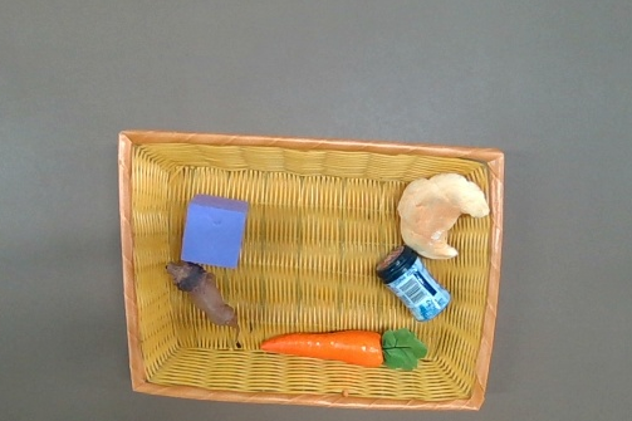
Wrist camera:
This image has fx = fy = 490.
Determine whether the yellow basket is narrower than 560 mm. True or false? True
